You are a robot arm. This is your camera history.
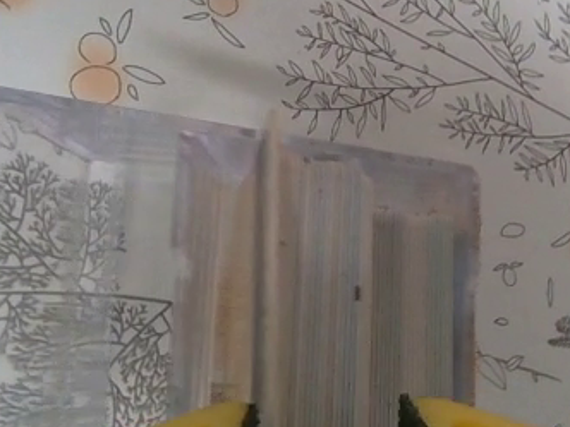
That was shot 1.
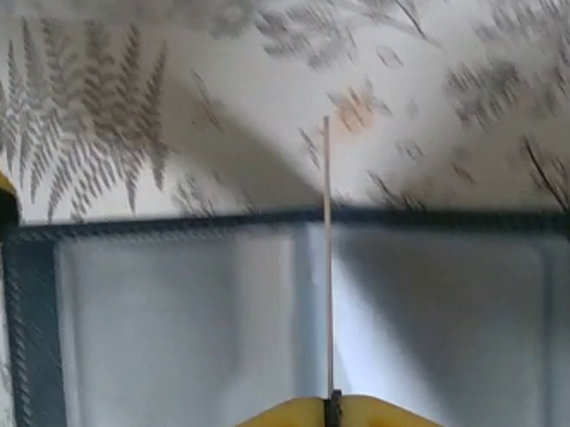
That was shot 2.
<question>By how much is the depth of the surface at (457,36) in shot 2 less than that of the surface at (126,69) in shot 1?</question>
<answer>3.2 cm</answer>
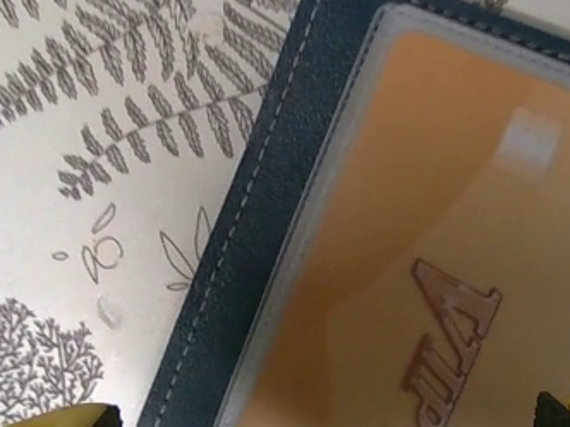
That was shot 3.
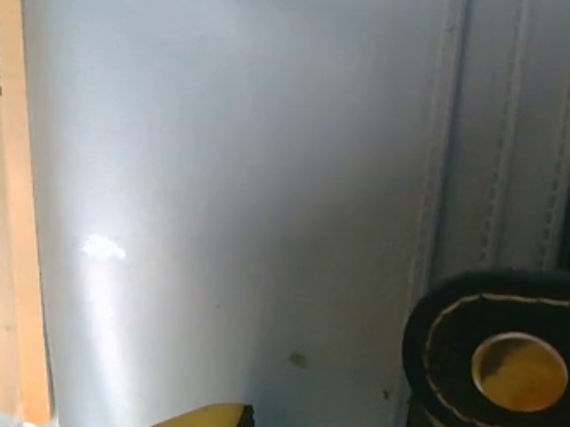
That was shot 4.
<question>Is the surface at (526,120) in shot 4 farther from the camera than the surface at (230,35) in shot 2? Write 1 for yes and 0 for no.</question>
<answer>0</answer>
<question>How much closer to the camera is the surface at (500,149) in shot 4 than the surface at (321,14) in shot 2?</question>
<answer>10.0 cm</answer>
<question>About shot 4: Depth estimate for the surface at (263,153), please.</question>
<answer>8.3 cm</answer>
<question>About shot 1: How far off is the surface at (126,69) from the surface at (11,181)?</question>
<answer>4.1 cm</answer>
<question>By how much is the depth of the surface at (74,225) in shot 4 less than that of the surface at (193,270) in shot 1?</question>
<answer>7.8 cm</answer>
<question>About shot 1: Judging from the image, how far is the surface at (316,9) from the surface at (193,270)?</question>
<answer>8.3 cm</answer>
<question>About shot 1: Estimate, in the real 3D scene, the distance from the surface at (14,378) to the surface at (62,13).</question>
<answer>9.2 cm</answer>
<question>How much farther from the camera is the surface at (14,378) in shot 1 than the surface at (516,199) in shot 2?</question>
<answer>2.3 cm</answer>
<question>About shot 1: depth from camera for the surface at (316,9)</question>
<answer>19.4 cm</answer>
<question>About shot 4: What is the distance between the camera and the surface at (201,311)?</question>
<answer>9.3 cm</answer>
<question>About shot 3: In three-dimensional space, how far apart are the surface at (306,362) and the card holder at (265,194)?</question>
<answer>3.0 cm</answer>
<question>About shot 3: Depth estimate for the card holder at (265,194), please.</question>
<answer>12.0 cm</answer>
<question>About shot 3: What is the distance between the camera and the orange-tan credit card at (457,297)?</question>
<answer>11.2 cm</answer>
